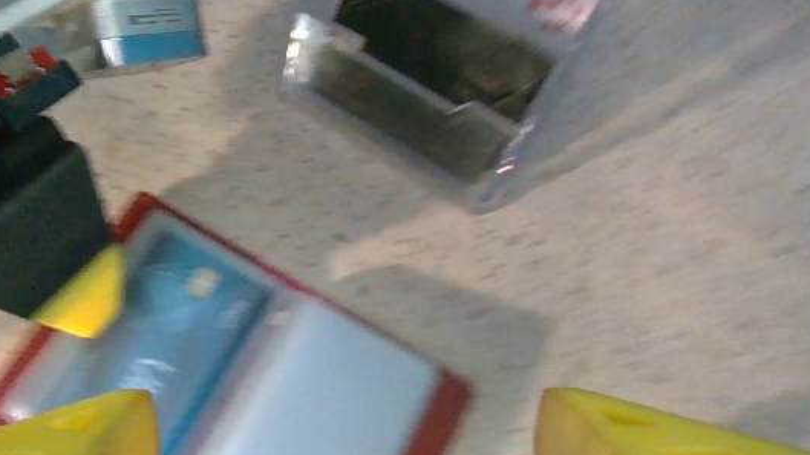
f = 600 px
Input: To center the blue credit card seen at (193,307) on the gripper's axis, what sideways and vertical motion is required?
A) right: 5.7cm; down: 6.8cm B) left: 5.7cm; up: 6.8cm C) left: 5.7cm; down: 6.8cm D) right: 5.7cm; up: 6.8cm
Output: C
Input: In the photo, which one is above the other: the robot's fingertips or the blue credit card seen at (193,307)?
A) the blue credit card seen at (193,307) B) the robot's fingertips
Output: A
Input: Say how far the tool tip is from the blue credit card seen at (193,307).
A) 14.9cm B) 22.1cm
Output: A
